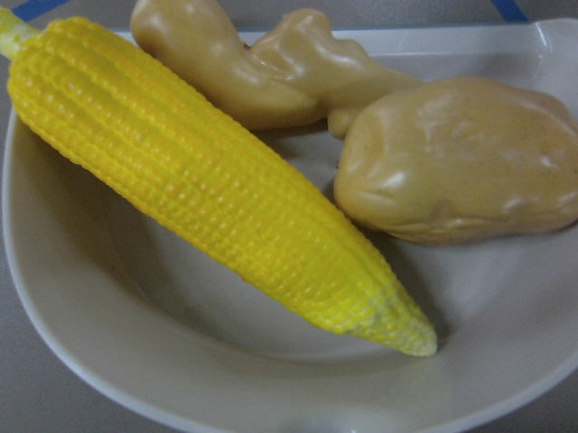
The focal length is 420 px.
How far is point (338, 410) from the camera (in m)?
0.115
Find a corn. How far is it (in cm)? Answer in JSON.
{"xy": [101, 101], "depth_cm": 12.7}
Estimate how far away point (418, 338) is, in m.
0.139
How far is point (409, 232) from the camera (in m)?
0.141
